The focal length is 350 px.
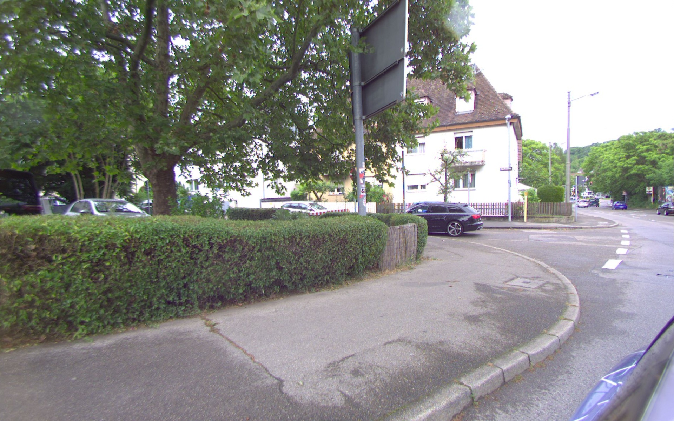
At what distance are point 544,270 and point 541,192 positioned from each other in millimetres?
25717

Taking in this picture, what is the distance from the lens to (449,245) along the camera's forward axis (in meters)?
10.9

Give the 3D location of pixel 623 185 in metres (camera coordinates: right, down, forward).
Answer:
(55.08, -3.81, 65.88)

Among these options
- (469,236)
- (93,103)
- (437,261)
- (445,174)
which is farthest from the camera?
(445,174)

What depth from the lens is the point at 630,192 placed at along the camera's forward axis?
6852cm

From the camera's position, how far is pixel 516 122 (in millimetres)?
25163

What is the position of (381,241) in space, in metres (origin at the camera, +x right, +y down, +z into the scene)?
(0.87, 0.60, 6.22)

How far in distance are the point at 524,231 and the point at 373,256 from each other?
13585mm

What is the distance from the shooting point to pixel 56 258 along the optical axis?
10.3 feet

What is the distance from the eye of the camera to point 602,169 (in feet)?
221

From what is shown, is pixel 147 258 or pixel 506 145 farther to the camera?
pixel 506 145

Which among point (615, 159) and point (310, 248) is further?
point (615, 159)

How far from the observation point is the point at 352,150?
1072cm

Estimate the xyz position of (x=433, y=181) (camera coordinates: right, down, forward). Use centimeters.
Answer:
(793, -188, 2729)

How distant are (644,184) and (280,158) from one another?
70069mm

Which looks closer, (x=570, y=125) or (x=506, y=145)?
(x=506, y=145)

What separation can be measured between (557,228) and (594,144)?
7975cm

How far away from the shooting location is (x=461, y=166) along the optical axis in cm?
2622

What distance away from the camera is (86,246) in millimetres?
3262

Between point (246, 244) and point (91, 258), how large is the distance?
161 cm

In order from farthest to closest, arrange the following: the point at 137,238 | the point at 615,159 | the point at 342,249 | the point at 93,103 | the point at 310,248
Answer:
the point at 615,159, the point at 93,103, the point at 342,249, the point at 310,248, the point at 137,238

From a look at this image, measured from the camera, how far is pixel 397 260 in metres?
7.14

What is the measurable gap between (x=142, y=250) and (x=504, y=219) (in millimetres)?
21517
